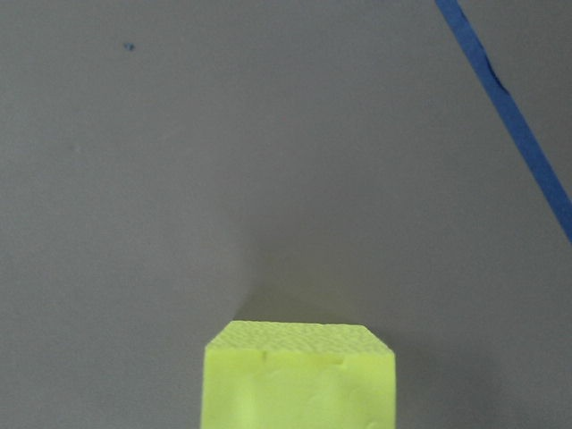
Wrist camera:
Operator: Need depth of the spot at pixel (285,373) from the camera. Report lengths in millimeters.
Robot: approximately 130mm
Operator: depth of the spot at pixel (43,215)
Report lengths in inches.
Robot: approximately 7.9in
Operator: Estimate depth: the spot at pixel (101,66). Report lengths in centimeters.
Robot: approximately 20.8cm
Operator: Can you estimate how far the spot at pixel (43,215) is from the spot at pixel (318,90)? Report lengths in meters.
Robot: approximately 0.148m
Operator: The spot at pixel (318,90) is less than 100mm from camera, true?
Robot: no
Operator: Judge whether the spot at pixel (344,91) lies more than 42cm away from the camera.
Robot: no
